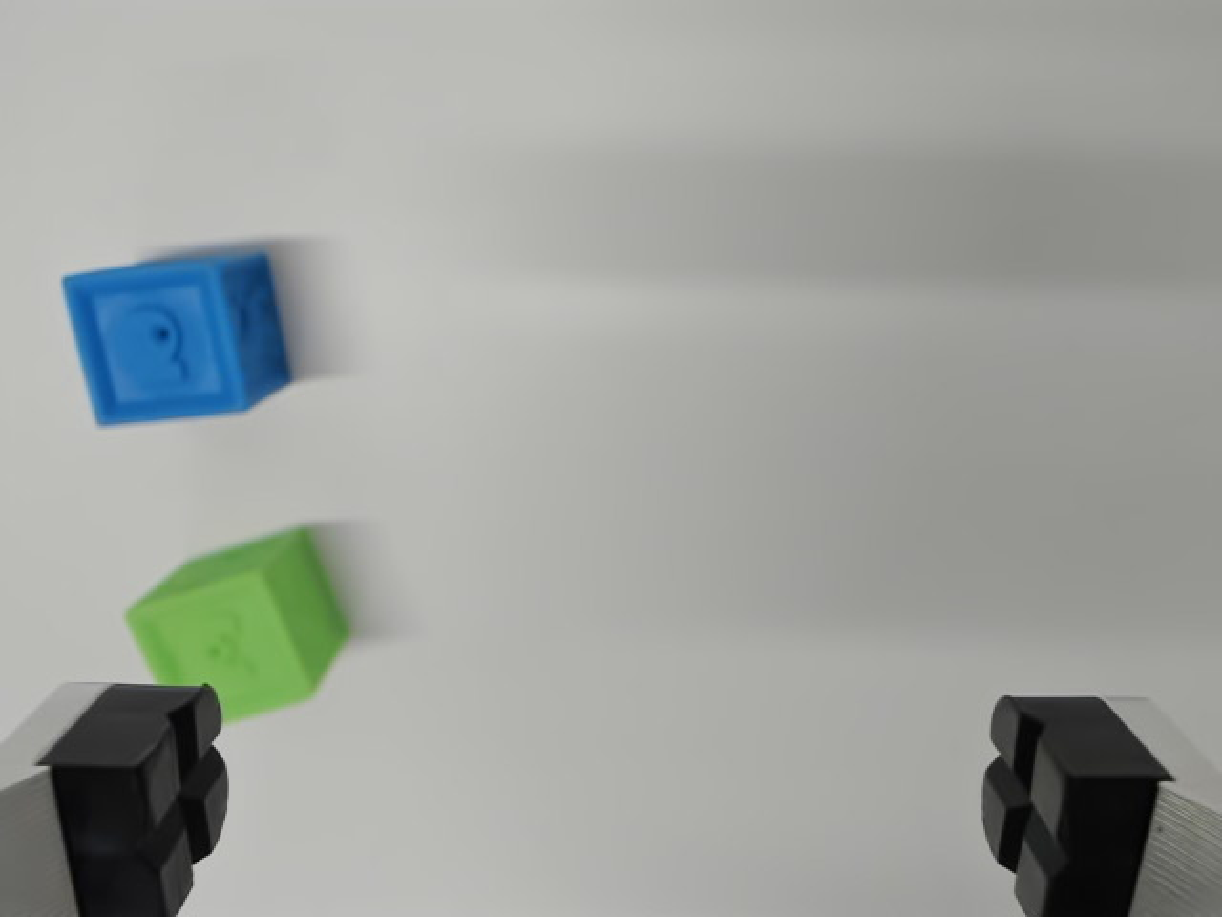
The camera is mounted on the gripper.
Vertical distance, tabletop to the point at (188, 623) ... 0.050 metres
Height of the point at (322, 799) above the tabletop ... 0.000 metres
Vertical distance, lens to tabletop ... 0.389 metres
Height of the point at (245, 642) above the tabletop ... 0.050 metres
